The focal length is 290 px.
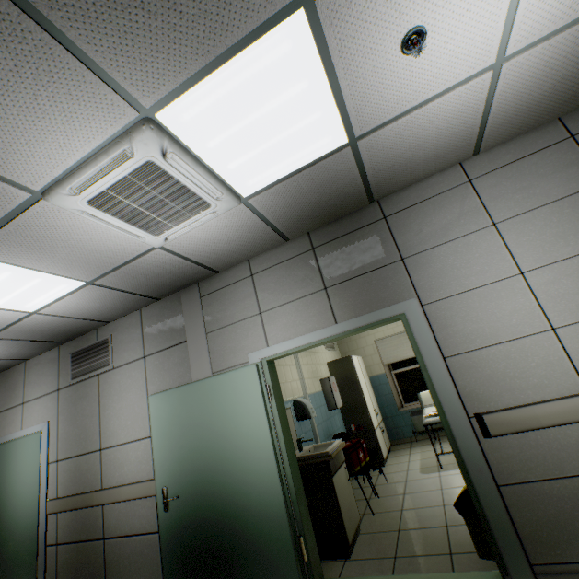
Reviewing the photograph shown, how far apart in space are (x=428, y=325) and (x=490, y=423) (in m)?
0.86

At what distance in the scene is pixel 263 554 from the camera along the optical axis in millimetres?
2681

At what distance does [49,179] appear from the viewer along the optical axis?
1892mm

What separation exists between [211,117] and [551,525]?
3568 millimetres

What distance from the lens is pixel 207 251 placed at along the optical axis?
10.5 feet

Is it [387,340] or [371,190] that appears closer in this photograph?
[371,190]

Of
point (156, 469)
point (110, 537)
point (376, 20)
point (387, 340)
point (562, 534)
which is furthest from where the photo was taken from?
point (387, 340)

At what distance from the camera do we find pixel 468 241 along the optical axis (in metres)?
2.68

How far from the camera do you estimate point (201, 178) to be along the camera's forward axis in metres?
2.14

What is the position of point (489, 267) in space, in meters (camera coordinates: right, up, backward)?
(1.74, 0.19, -2.57)

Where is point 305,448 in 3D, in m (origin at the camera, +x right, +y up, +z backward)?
(0.20, -2.03, -3.75)

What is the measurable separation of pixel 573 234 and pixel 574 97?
3.66 ft

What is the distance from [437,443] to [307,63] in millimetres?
7016

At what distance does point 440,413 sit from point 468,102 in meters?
2.44

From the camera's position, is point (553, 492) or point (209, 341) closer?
point (553, 492)

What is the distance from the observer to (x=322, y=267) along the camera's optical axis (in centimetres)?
321

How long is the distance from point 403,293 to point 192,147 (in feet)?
7.09

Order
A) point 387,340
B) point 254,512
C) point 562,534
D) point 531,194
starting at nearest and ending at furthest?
point 562,534
point 531,194
point 254,512
point 387,340

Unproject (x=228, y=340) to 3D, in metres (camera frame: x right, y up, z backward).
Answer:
(-0.72, -0.60, -3.49)

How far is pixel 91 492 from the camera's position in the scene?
3777mm

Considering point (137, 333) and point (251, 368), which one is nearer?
point (251, 368)

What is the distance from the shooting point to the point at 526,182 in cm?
260

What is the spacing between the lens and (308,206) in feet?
9.47
